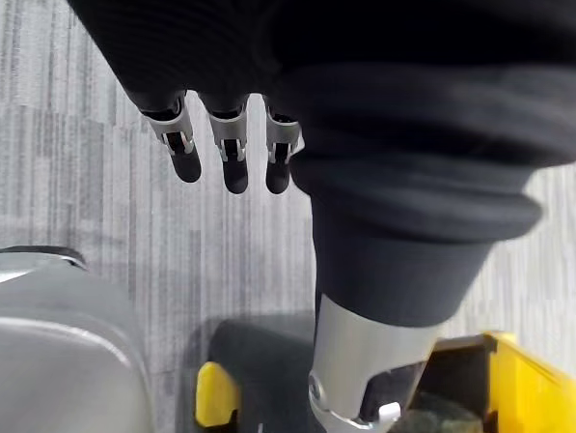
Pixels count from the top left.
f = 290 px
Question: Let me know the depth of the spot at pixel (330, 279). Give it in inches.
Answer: The depth is 3.0 in.

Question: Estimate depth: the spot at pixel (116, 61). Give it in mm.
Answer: The camera is 77 mm from the spot at pixel (116, 61).

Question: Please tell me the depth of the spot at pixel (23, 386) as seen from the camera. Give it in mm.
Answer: Its depth is about 123 mm.

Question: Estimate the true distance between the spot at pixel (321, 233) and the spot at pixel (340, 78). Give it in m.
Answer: Looks like 0.034 m.

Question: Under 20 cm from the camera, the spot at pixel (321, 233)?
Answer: yes

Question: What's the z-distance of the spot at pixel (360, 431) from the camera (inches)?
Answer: Around 4.3 in.

